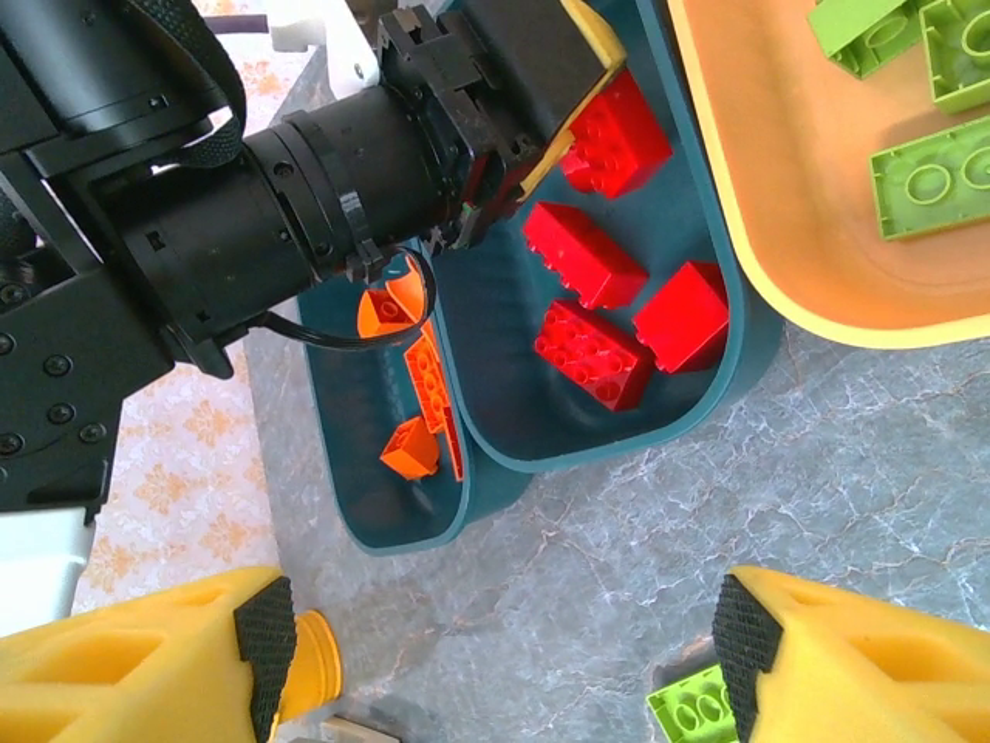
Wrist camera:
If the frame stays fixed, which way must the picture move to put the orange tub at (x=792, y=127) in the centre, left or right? left
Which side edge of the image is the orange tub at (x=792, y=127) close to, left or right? right
